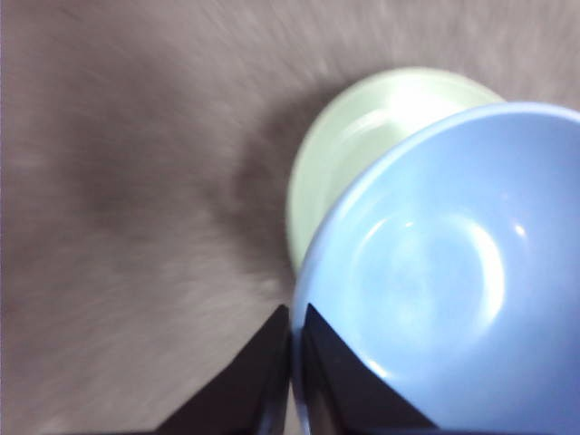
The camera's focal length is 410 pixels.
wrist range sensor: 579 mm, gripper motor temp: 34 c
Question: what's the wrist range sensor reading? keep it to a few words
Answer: 579 mm

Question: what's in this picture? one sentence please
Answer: a shiny light blue cup or bowl is held up close to the camera by dark gripper tips, with a pale green round dish behind it on a blurry brownish-grey surface.

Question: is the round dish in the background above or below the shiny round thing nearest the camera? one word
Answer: below

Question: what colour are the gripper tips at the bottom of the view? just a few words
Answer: black or dark grey

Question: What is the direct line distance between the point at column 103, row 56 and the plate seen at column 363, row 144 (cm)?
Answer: 16.7 cm

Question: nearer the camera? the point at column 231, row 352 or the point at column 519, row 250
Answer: the point at column 519, row 250

